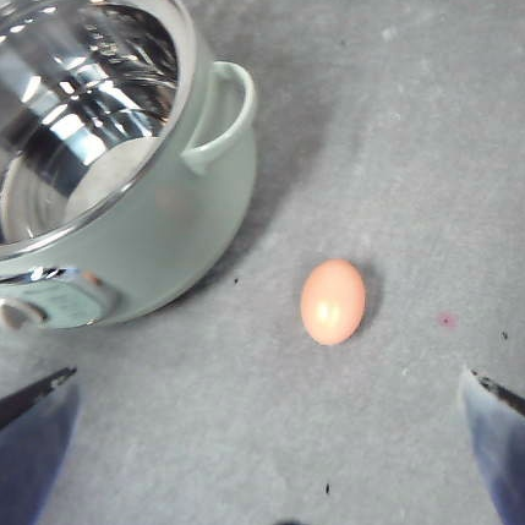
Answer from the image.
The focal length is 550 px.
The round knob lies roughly 284mm from the fingertips.
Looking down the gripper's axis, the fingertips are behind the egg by 217mm.
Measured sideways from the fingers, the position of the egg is 35mm to the right.
